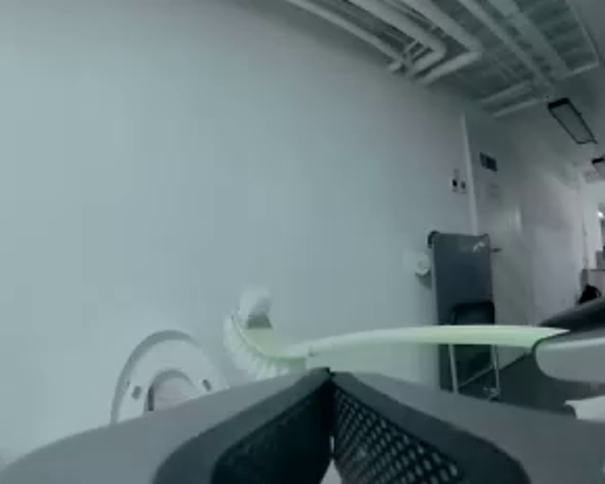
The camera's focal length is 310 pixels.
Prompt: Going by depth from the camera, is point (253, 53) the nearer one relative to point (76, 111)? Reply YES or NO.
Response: NO

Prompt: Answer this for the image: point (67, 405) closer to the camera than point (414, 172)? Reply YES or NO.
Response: YES

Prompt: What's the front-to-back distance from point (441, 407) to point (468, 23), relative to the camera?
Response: 146.0 cm

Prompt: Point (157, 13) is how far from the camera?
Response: 114.9 cm

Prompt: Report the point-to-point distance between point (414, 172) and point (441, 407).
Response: 195.4 cm

